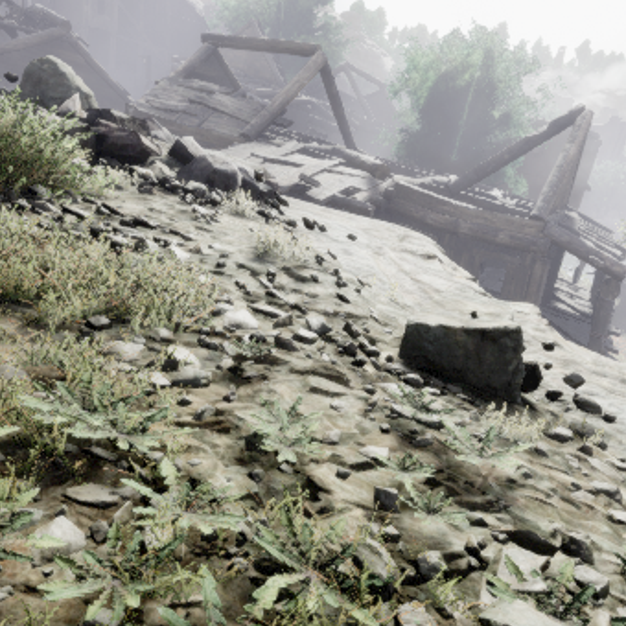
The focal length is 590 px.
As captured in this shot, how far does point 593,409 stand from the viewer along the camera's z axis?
315 cm

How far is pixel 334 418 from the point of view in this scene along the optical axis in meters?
2.23

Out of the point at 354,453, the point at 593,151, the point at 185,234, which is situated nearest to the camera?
the point at 354,453

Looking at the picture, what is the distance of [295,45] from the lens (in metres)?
22.6

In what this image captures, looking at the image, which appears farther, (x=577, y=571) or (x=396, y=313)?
(x=396, y=313)

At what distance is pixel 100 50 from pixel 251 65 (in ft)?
62.1

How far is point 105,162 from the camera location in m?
6.04

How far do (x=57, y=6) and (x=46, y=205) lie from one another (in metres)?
58.5

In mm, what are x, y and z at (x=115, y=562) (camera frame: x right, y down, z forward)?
(-407, 518, 1184)

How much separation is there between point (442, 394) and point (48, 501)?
5.73 feet

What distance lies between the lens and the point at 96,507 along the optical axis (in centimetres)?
150

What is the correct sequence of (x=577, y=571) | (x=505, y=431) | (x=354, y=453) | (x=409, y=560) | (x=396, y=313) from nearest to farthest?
(x=409, y=560), (x=577, y=571), (x=354, y=453), (x=505, y=431), (x=396, y=313)

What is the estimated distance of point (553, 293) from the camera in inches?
879

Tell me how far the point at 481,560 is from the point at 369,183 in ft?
52.4

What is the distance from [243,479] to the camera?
174 centimetres

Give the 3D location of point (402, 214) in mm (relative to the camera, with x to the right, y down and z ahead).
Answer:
(2649, -2725, 17617)

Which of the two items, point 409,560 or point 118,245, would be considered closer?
point 409,560

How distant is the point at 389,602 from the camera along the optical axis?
133cm

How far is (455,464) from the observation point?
6.93ft

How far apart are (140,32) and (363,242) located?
5504cm

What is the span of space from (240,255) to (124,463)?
2668 millimetres

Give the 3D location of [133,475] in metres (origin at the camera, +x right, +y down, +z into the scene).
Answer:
(-0.51, 0.47, 1.67)
